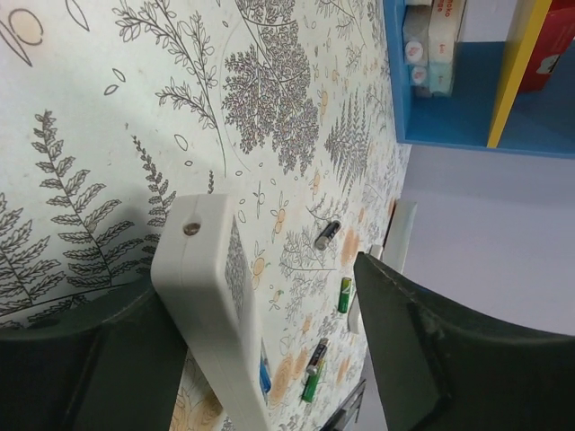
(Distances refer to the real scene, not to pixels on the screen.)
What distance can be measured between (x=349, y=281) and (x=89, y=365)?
36.6 centimetres

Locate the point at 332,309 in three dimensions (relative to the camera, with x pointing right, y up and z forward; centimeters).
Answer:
(5.9, -10.2, 39.8)

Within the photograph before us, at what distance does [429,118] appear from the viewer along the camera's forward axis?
1.855ft

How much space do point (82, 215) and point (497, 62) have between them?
65.4 centimetres

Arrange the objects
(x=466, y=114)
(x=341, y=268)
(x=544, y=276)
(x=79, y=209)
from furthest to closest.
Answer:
(x=544, y=276)
(x=466, y=114)
(x=341, y=268)
(x=79, y=209)

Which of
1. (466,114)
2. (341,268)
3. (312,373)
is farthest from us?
(466,114)

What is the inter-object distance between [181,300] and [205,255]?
0.61 inches

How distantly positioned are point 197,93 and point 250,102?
0.128 ft

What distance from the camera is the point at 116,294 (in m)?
0.096

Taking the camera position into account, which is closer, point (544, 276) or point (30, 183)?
point (30, 183)

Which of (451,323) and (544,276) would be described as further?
(544,276)

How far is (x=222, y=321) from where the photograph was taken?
10.6cm

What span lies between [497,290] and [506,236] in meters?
0.111

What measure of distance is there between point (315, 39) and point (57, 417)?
22.9cm

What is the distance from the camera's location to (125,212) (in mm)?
115

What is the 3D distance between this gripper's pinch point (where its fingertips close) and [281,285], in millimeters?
103

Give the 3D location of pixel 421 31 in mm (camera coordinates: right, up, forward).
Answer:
(157, 208, 388)

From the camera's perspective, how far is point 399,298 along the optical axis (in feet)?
0.320

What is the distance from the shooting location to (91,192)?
0.103m

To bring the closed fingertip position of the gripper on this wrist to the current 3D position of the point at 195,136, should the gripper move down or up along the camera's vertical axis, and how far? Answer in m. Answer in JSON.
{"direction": "up", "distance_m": 0.051}

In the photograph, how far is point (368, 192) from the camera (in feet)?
1.484

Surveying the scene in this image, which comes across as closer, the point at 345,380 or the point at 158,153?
the point at 158,153

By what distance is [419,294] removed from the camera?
97mm

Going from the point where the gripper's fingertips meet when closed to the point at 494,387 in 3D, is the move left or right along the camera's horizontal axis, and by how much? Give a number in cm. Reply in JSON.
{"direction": "right", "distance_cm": 3.6}

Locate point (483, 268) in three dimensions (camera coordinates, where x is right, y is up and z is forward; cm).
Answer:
(41.5, -10.1, 71.3)

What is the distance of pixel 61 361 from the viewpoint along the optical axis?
57mm

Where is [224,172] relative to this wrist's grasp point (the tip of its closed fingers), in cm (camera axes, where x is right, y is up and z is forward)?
(-2.4, 3.9, 1.2)
